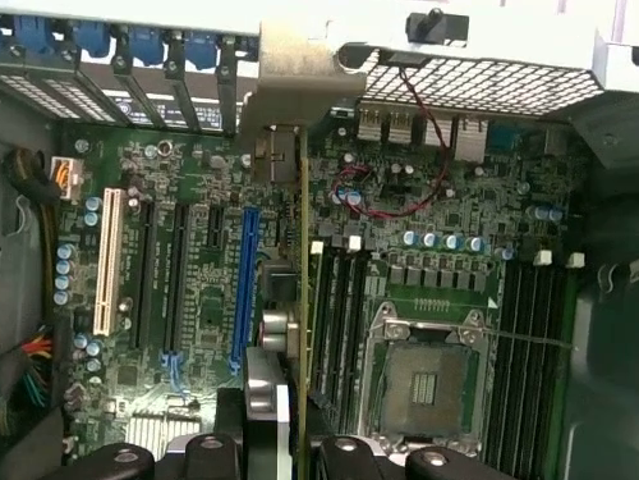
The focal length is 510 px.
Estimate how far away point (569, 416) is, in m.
0.310
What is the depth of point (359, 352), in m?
0.310
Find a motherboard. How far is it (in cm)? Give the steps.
Location: (179, 247)
Opposite edges: (57, 286), (504, 284)
Span in the image = sqrt((504 - 57)^2 + (286 - 284)^2) = 447 px
Actual span: about 27.3 cm
Depth = focal length * actual span / span in the image = 510 * 27.3 / 447 = 31.1 cm
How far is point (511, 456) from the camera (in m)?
0.311
